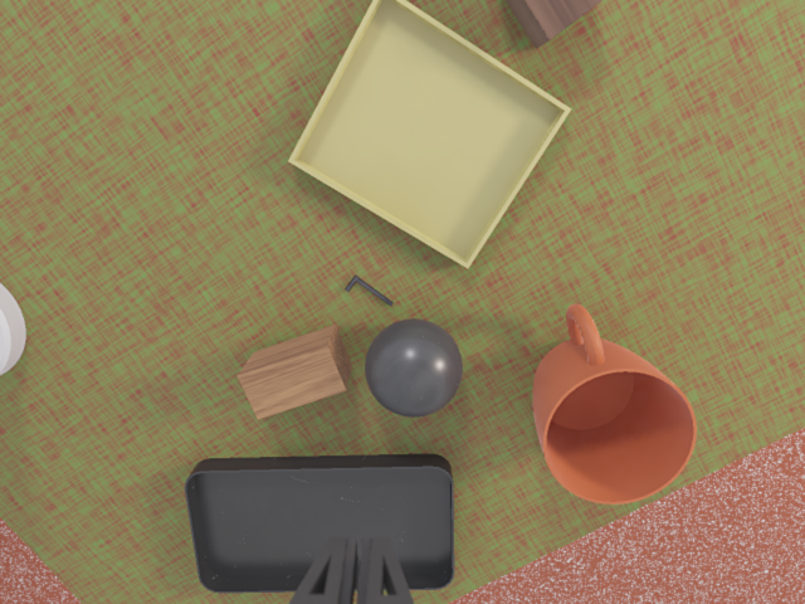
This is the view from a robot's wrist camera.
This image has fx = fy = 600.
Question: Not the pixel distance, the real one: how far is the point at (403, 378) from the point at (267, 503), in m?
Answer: 0.19

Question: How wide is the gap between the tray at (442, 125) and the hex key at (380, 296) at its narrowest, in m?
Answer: 0.05

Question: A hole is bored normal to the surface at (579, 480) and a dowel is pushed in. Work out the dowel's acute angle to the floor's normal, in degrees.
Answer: 88

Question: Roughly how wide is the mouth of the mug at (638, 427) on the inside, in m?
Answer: 0.09

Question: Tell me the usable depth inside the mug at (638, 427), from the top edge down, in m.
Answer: 0.08

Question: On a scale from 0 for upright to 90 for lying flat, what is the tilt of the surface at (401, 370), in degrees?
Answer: 67

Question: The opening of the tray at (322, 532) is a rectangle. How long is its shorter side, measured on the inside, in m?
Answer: 0.11

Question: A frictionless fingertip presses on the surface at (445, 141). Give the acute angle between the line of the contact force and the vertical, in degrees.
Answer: 0

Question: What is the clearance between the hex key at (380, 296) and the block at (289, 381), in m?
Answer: 0.03

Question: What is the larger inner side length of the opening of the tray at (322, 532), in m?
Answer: 0.20

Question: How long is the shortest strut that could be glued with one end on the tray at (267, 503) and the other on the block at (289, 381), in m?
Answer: 0.05

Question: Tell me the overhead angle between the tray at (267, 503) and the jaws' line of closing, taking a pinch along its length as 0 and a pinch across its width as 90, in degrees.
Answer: 2

